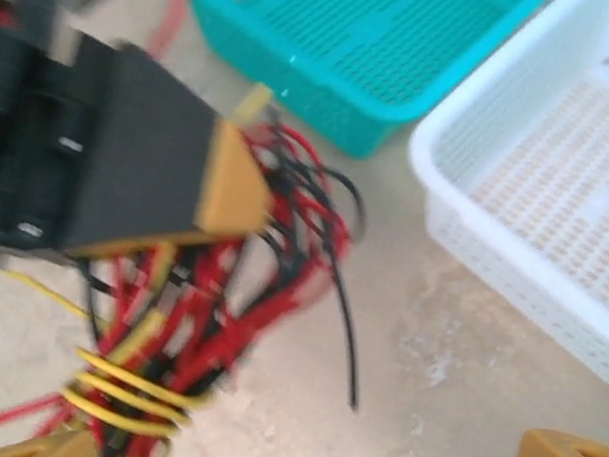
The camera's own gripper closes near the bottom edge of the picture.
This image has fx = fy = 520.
Counting only the direction the gripper points, the white basket at (567, 179) is ahead of the jaw tips by 38 centimeters.
The lateral shift required before the jaws line up with the white basket at (567, 179) is 23 centimeters right.
